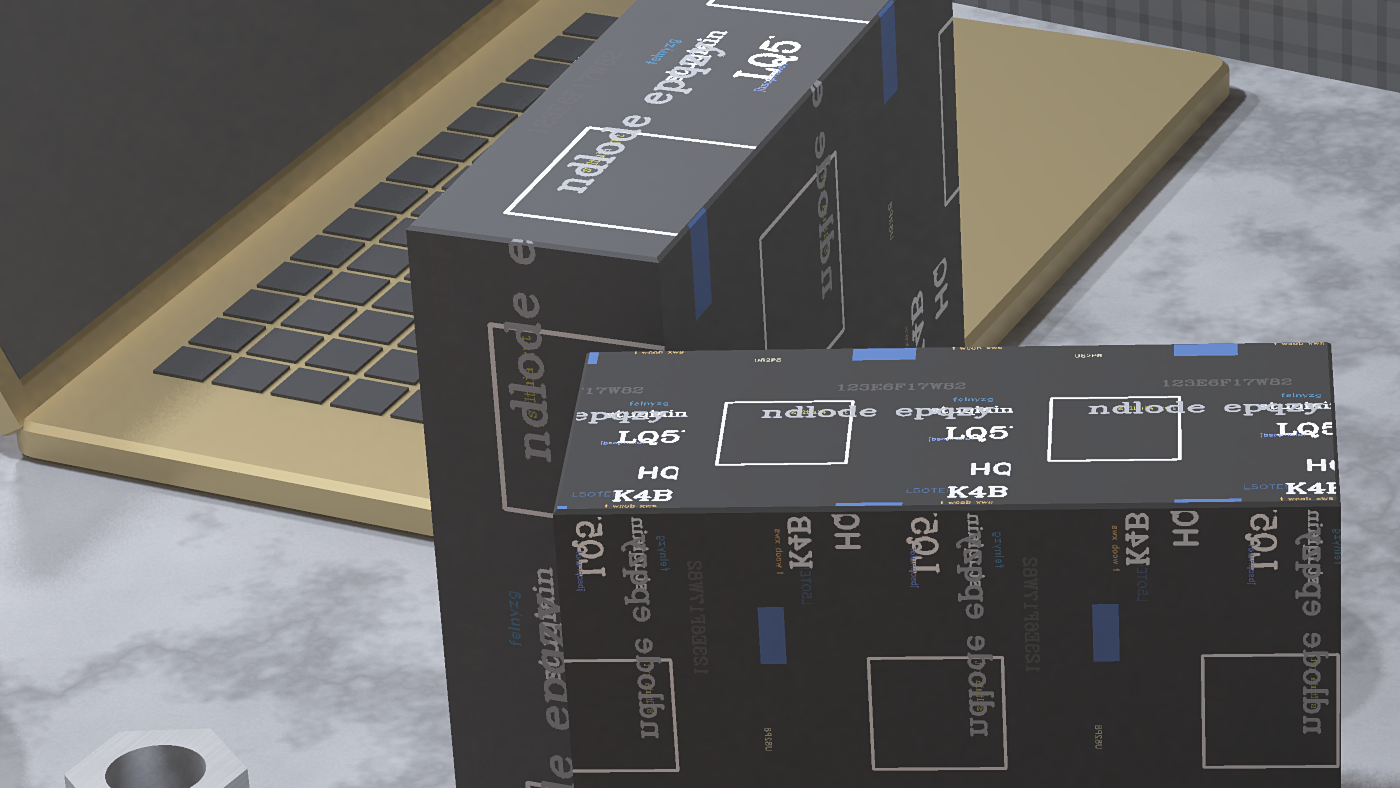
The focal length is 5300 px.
direct distance the surface at (119, 73)–the surface at (424, 781)	0.31 m.
range to the surface at (371, 90)	1.62 m.
the surface at (463, 532) observed depth	1.12 m.
the surface at (424, 781) distance to camera	1.30 m.
the surface at (318, 257) observed depth	1.54 m.
